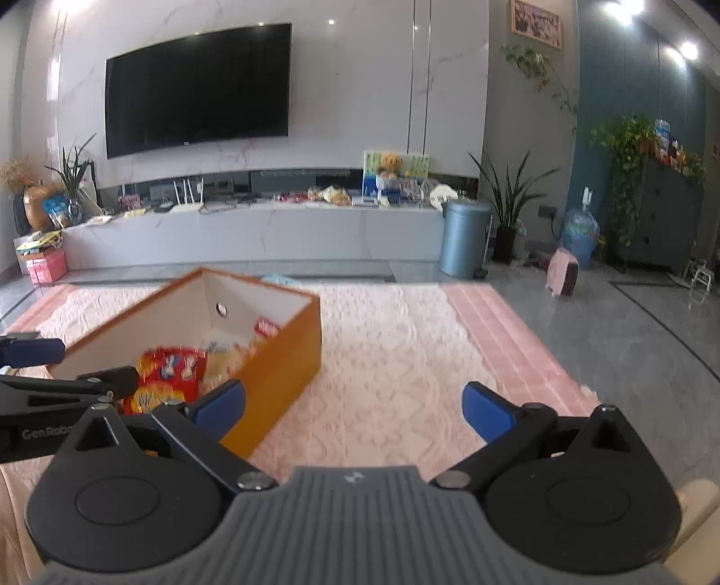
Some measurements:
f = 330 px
ok so the spot at pixel (332, 167) and the spot at pixel (422, 491), which one is further away from the camera in this shot
Tell me briefly.

That's the spot at pixel (332, 167).

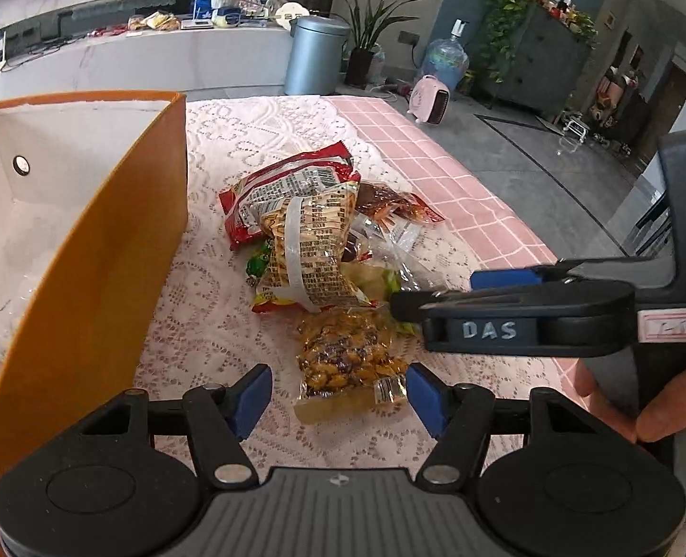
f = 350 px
ok so the spot at pixel (449, 119) and the spot at pixel (385, 296), which one is further away from the camera in this shot
Tell me briefly.

That's the spot at pixel (449, 119).

